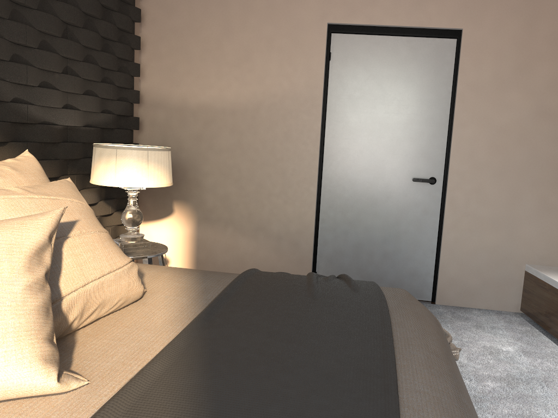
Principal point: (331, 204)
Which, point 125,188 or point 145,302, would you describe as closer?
point 145,302

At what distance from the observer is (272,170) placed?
378 cm

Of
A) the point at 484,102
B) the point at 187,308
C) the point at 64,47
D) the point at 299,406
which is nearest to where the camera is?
the point at 299,406

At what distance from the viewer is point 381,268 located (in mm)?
3834

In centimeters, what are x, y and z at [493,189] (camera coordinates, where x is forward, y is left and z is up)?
(361, -122, 11)

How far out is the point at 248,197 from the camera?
12.6 feet

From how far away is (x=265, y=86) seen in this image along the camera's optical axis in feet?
12.2

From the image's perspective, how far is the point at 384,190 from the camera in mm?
3756

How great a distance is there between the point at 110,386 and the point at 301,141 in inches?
110

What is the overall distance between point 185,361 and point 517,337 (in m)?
2.62

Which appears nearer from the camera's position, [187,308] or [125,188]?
[187,308]

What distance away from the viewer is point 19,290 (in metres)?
1.04

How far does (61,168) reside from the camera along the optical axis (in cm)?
283

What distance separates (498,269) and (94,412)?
10.6 ft

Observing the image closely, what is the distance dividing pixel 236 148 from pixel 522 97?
2201 millimetres

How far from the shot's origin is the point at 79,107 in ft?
9.76

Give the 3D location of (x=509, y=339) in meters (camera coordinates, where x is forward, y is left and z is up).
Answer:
(3.16, -1.17, -0.89)

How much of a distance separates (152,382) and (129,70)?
300 centimetres

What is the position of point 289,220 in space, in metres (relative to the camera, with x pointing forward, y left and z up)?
(3.81, 0.34, -0.13)

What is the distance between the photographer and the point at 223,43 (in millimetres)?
3701

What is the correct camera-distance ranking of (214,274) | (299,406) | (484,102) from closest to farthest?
(299,406)
(214,274)
(484,102)

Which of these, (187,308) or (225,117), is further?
(225,117)

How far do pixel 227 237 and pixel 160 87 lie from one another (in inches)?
51.2
